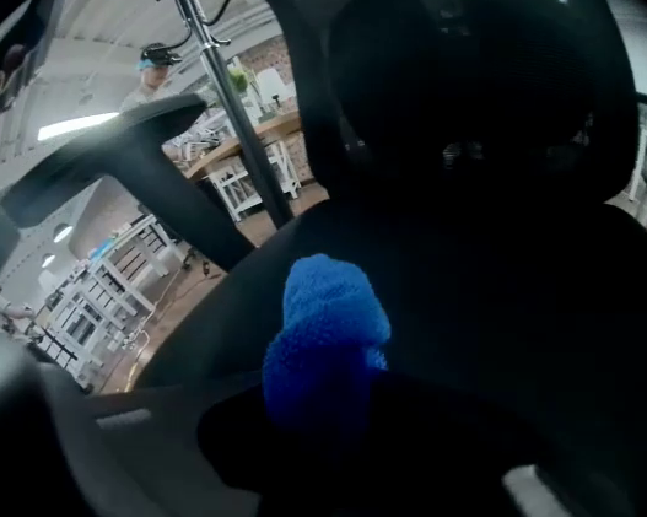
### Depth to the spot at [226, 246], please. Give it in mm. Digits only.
232

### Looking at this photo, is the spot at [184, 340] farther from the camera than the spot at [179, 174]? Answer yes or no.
no

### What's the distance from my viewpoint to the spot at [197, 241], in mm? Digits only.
204

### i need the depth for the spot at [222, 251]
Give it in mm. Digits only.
230

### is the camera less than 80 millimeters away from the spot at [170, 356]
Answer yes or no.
no

